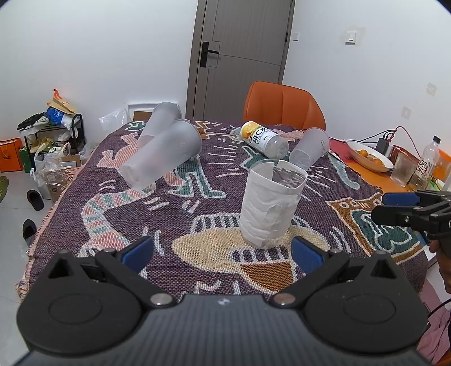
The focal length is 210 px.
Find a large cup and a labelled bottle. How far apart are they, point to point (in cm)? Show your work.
Large cup: at (179, 142), depth ≈ 36.7 cm
Labelled bottle: at (262, 139), depth ≈ 48.4 cm
Offset in the image plane ≈ 17.5 cm
Depth offset = 48.4 − 36.7 = 11.7 cm
Total distance = √(offset in the image plane² + depth offset²) = √(17.5² + 11.7²) = 21.1 cm
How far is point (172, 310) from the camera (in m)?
0.05
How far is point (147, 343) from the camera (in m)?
0.04
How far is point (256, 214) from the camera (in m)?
0.23
